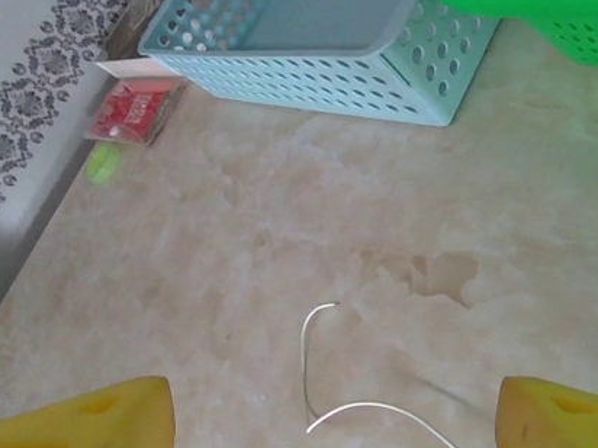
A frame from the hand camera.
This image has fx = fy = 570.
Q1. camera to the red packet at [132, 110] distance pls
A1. ~24.6 in.

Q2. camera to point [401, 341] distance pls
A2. ~11.5 in.

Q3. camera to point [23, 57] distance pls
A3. ~26.5 in.

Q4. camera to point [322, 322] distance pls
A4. ~13.0 in.

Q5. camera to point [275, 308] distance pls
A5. ~14.3 in.

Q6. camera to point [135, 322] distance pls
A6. ~18.0 in.

